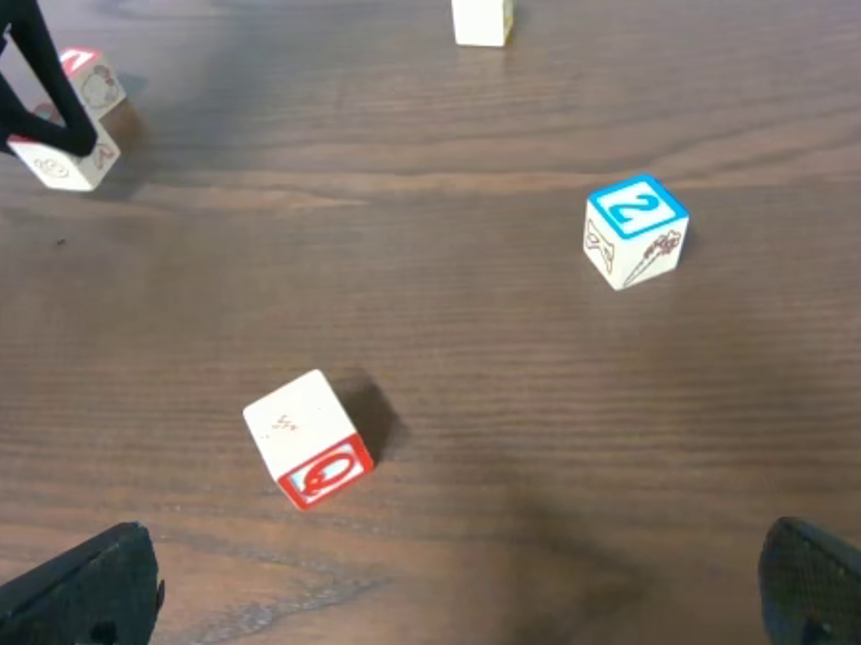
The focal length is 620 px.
Prompt: Along the camera's left-right direction, which way would the block near (305, 433) have to move to get farther from the white cube near (636, 226): left or right?
Response: Left.

Prompt: If a vertical line is drawn on the image halfway between the white cube near (636, 226) and the block near (305, 433), is the white cube near (636, 226) to its right or left?
Response: Right.

